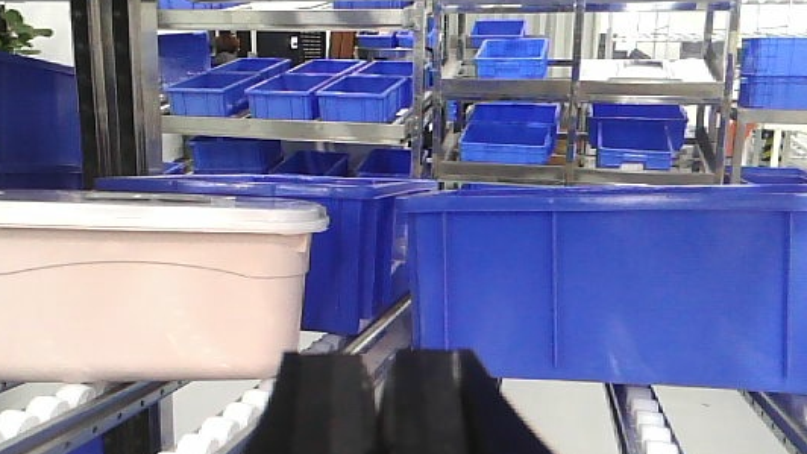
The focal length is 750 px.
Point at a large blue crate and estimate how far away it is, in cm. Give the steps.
Position in the image: (558, 290)
Endpoints: (628, 189), (628, 381)
Size in the image = 381 - 189 = 192 px
True size ≈ 17.0 cm
Depth = focal length · true size / size in the image = 750 · 17.0 / 192 = 66.4 cm
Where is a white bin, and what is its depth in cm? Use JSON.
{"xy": [87, 286], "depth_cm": 62.8}
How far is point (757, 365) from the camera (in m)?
0.638
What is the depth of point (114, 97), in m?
1.074
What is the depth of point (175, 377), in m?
0.648
